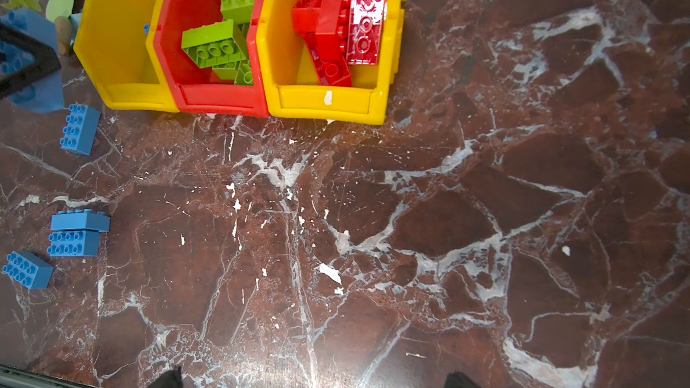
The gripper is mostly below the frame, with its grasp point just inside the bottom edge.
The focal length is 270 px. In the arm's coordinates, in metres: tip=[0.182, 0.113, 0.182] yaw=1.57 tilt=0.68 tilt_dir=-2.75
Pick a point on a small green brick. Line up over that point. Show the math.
Small green brick: pixel (213, 44)
Going straight down, the gripper lands at: (359, 314)
Offset right in the picture ≈ -0.141 m
Offset up in the picture ≈ 0.269 m
Picture right, in the arm's axes = (cos(yaw), sin(yaw)) = (cos(1.57), sin(1.57)) = (0.001, 1.000)
Picture up, in the arm's axes = (-sin(yaw), cos(yaw)) = (-1.000, 0.001)
Move = offset right * picture right + offset up * picture up = -0.141 * (0.001, 1.000) + 0.269 * (-1.000, 0.001) = (-0.269, -0.141) m
Goal = tip + move = (0.182, 0.113) + (-0.269, -0.141) = (-0.087, -0.028) m
Distance to move = sqrt((-0.269)^2 + (-0.141)^2) = 0.304 m
Lined up before moving (within 0.02 m)? 0.304 >= 0.02, so no
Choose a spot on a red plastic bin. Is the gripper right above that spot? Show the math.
Red plastic bin: pixel (202, 93)
Going straight down, the gripper lands at: (359, 314)
Offset right in the picture ≈ -0.160 m
Offset up in the picture ≈ 0.225 m
Picture right, in the arm's axes = (cos(yaw), sin(yaw)) = (cos(1.57), sin(1.57)) = (0.001, 1.000)
Picture up, in the arm's axes = (-sin(yaw), cos(yaw)) = (-1.000, 0.001)
Move = offset right * picture right + offset up * picture up = -0.160 * (0.001, 1.000) + 0.225 * (-1.000, 0.001) = (-0.225, -0.160) m
Goal = tip + move = (0.182, 0.113) + (-0.225, -0.160) = (-0.043, -0.047) m
Distance to move = sqrt((-0.225)^2 + (-0.160)^2) = 0.276 m
Lined up (within 0.02 m)? 0.276 >= 0.02, so no
